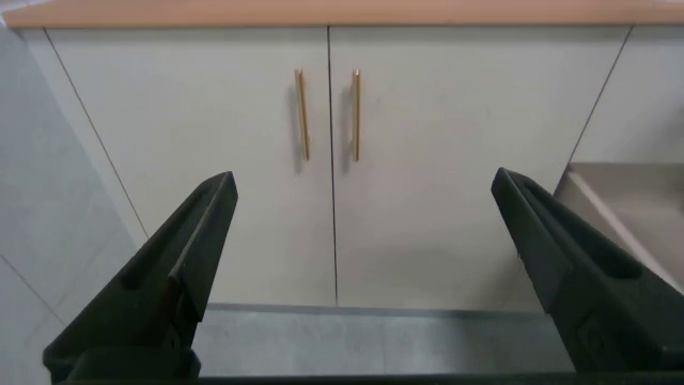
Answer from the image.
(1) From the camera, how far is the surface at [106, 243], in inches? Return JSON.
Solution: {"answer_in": 25.9}
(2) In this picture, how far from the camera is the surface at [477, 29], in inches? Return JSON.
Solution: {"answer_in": 17.7}
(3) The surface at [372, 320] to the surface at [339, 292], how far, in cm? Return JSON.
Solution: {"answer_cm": 17.6}
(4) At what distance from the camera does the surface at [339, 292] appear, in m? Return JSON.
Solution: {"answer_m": 0.818}
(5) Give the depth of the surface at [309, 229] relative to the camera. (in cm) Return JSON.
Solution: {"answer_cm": 69.0}
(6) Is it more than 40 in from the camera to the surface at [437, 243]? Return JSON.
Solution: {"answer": false}
